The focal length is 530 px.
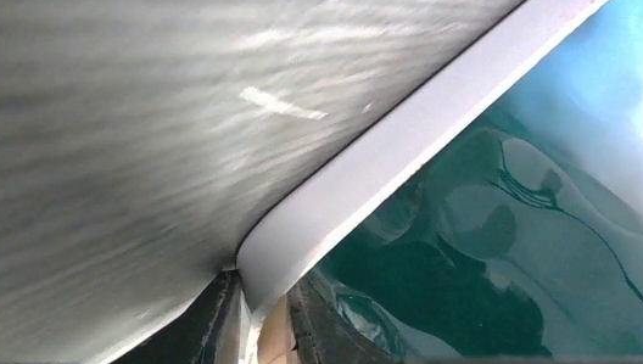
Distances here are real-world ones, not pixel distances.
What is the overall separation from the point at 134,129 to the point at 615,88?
0.644 feet

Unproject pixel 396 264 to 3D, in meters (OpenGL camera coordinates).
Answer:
(0.021, -0.023, -0.149)

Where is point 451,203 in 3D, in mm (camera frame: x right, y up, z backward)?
(37, -7, -156)

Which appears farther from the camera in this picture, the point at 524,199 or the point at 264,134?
the point at 524,199

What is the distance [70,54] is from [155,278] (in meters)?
0.069

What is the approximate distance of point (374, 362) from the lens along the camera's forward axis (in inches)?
3.17

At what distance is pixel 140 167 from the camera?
68mm

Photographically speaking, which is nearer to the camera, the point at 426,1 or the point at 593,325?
the point at 426,1

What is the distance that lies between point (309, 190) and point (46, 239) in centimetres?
7.1

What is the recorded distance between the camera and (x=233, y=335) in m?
0.122

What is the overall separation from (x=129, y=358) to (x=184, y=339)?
0.038 ft

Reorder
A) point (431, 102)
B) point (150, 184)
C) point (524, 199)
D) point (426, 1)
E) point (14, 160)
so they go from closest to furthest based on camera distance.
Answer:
point (14, 160) < point (150, 184) < point (426, 1) < point (431, 102) < point (524, 199)

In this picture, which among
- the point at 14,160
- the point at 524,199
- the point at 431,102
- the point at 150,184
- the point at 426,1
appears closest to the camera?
the point at 14,160

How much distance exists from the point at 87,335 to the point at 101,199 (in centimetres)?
4.8

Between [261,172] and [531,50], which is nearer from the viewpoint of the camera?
[261,172]

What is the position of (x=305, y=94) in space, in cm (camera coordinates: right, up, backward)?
(-0.3, 1.5, -9.3)

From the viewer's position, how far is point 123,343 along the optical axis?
12.3cm

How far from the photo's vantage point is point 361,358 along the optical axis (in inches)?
3.23

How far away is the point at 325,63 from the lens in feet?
0.299

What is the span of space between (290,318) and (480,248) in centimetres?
6.5

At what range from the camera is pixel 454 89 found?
0.461 feet

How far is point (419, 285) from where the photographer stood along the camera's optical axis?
0.146 m

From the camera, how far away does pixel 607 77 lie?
20.7 cm
